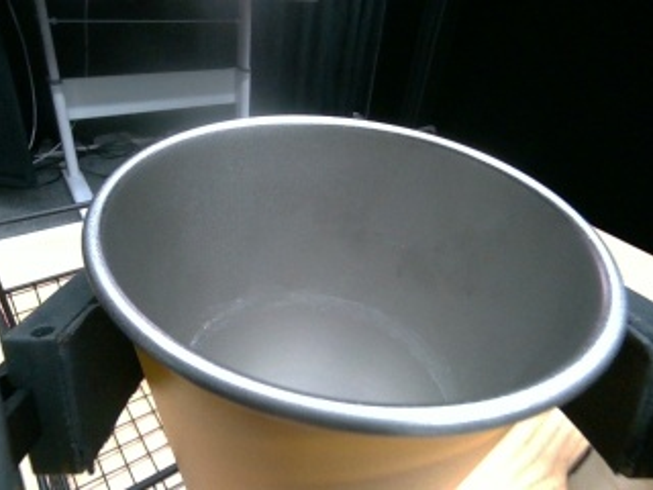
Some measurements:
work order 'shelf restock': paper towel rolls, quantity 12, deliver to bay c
In this image, which is closer: pixel (619, 135) or the cup at pixel (343, 254)? Tell me briefly. Going with the cup at pixel (343, 254).
What's the distance from my viewpoint to pixel (590, 468)? Give it in m. Tell me briefly. Close to 0.258 m.
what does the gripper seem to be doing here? holding a cup
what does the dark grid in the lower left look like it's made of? it looks like it's made of thin metal wire.
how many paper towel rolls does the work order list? 12 rolls
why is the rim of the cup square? the rim isn't square, it's round.
